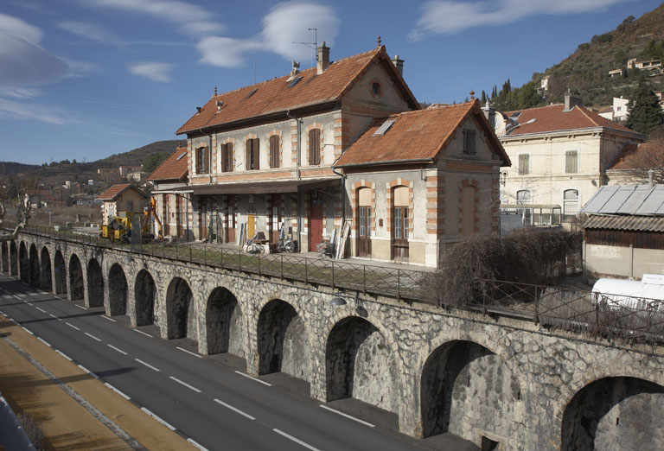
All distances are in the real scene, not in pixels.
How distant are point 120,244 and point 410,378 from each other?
2488 cm

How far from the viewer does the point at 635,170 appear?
118ft

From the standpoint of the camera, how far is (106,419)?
18094mm

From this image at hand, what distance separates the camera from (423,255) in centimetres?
2186

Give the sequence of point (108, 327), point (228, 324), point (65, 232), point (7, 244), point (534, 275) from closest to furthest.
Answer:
point (534, 275), point (228, 324), point (108, 327), point (65, 232), point (7, 244)

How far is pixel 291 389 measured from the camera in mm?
20688

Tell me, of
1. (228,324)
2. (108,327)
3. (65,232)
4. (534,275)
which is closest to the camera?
(534,275)

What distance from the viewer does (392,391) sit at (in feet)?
59.7

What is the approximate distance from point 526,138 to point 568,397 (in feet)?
110

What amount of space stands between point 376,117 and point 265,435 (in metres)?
17.1

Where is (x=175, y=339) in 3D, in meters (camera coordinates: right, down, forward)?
(-8.95, 6.48, 28.47)

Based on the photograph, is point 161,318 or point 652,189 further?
point 161,318

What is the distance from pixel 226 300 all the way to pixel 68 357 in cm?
872

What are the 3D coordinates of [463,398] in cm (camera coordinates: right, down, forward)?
(420, 553, 1591)

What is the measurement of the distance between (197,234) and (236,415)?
20.4 m

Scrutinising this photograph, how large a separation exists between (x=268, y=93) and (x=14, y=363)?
2061 centimetres

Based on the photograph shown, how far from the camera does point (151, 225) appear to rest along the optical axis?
4056 cm

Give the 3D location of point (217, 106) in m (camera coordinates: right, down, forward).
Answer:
(-8.40, -8.71, 36.59)

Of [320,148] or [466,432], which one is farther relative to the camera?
[320,148]

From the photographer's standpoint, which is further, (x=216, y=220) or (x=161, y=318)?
(x=216, y=220)

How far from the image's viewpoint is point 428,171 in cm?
2145

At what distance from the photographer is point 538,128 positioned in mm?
41656

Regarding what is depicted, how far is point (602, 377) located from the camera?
38.1 ft
